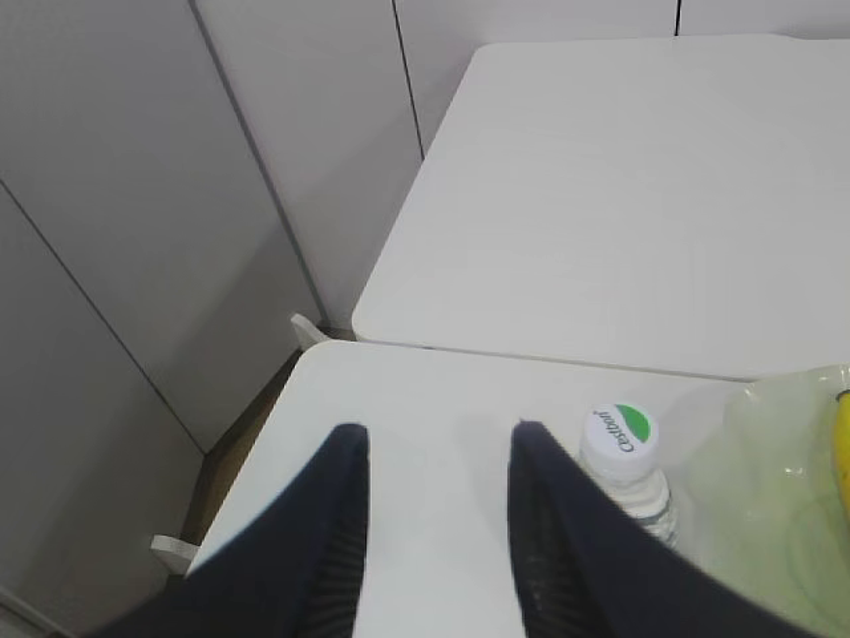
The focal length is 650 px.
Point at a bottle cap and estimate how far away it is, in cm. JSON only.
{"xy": [620, 432], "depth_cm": 27.6}
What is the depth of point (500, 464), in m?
0.475
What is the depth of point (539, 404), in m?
0.507
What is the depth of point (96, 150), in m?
0.973
